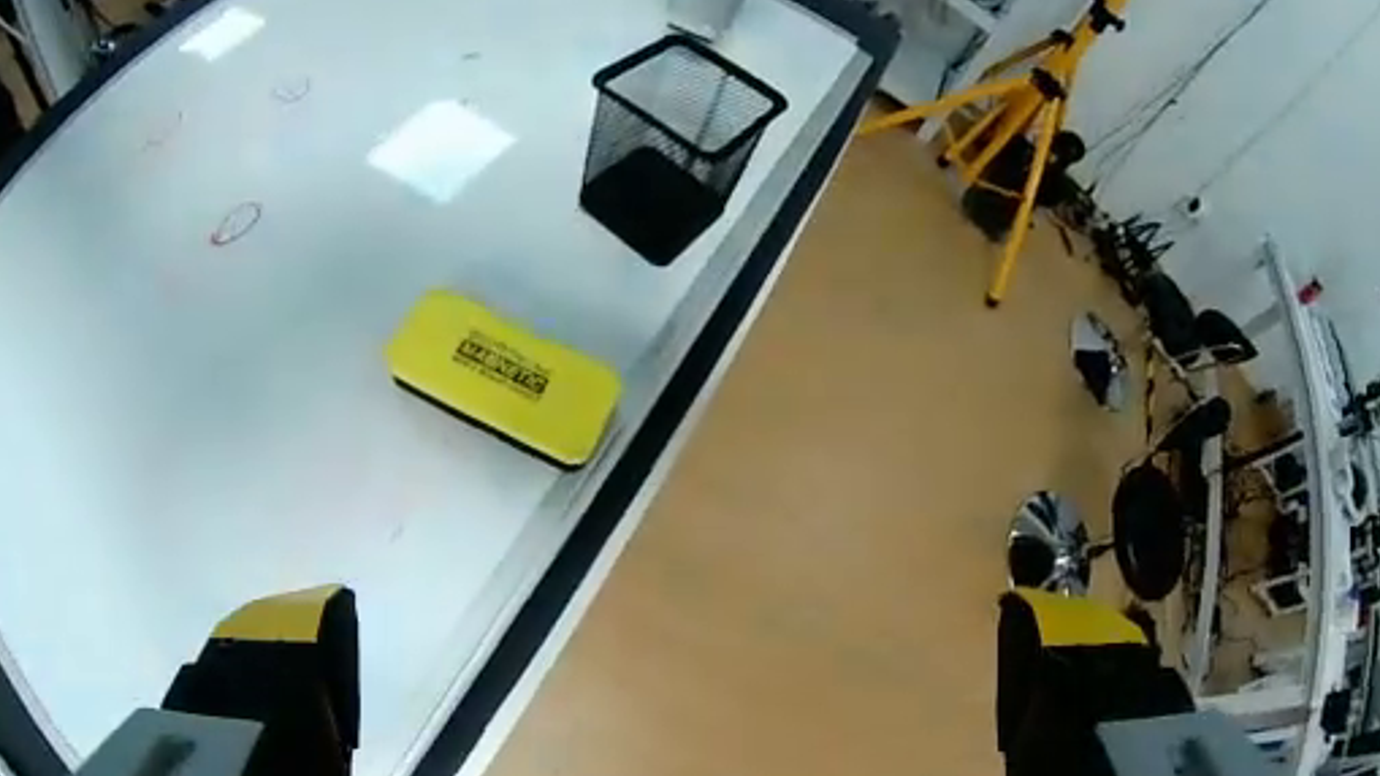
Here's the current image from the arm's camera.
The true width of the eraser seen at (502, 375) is 53 mm.
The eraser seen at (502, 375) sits 254 mm from the camera.
